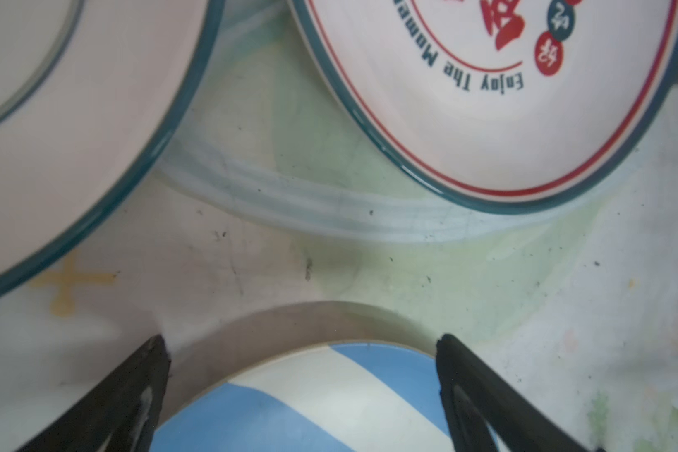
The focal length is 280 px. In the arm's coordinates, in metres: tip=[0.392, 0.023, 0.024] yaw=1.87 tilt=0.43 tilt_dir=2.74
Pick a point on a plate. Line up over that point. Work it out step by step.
Plate: at (502, 82)
Going straight down, the gripper lands at: (293, 324)
Error right in the image ≈ 0.095 m
Error up in the image ≈ 0.092 m
Image right, in the arm's axes = (cos(yaw), sin(yaw)) = (cos(1.87), sin(1.87)) = (-0.295, 0.956)
Image up, in the arm's axes = (-sin(yaw), cos(yaw)) = (-0.956, -0.295)
Move = error right × image right + error up × image up = 0.095 × (-0.295, 0.956) + 0.092 × (-0.956, -0.295) = (-0.116, 0.064) m
Target = tip + move = (0.392, 0.023) + (-0.116, 0.064) = (0.276, 0.087) m
Length of the move = √((-0.116)² + 0.064²) = 0.132 m
Lined up to begin with (within 0.02 m)? 0.132 ≥ 0.02, so no
